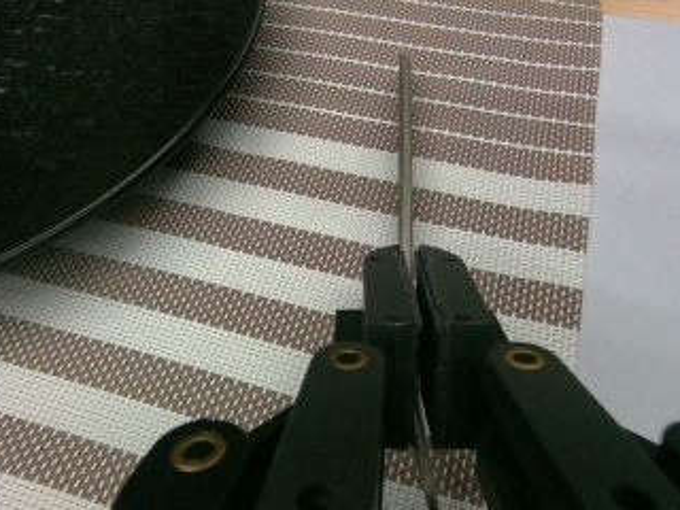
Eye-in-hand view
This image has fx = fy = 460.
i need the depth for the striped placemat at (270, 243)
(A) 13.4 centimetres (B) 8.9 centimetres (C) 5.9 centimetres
(A)
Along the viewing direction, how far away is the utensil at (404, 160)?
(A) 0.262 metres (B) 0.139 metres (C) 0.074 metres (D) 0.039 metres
(B)
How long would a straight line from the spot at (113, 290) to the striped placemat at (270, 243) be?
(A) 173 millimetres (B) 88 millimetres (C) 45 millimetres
(C)
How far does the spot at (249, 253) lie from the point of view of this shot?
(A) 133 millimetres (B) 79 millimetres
(A)
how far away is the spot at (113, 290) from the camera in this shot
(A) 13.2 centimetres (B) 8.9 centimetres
(A)
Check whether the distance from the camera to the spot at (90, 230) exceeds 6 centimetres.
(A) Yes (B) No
(A)
